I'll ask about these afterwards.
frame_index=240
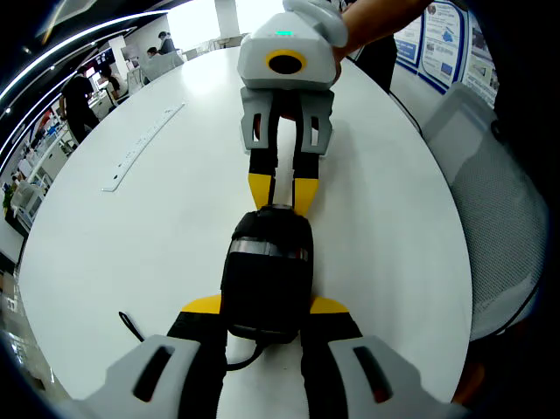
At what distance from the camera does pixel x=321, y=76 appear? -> 4.2 in
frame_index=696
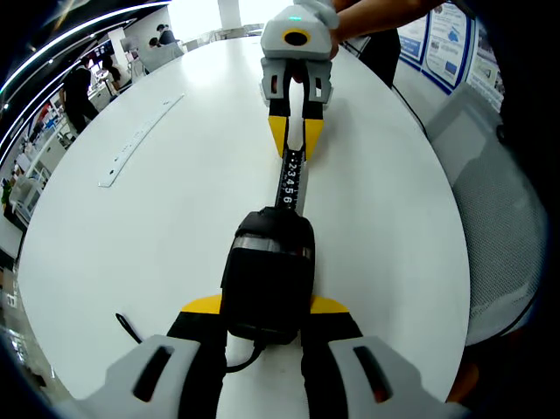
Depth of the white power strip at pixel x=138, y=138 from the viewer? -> 11.0 in
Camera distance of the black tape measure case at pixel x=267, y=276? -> 2.9 in
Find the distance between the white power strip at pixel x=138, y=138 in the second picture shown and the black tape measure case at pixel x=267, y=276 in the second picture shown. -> 14.8 in
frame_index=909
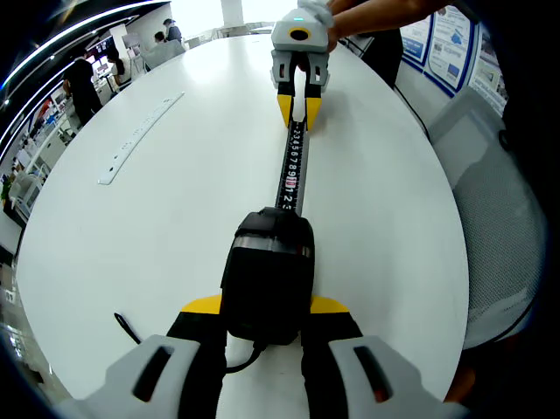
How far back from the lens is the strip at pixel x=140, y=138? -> 10.6 in
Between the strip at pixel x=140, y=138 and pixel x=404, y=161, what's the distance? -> 18.1 in
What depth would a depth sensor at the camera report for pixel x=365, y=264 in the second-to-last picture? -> 6.0 in
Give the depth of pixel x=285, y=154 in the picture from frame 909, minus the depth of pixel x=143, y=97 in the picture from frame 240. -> -12.7 in
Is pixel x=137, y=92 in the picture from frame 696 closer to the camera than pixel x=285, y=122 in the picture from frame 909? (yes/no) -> no
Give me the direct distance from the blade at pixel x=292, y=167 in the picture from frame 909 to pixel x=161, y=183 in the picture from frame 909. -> 6.6 in
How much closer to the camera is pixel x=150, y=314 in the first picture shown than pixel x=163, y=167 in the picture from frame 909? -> 3.5 in
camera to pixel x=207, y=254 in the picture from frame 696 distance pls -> 6.4 in
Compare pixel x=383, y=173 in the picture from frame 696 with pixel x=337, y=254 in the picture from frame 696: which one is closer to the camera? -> pixel x=337, y=254 in the picture from frame 696
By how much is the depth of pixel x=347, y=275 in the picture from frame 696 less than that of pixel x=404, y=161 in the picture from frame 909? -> 2.8 in
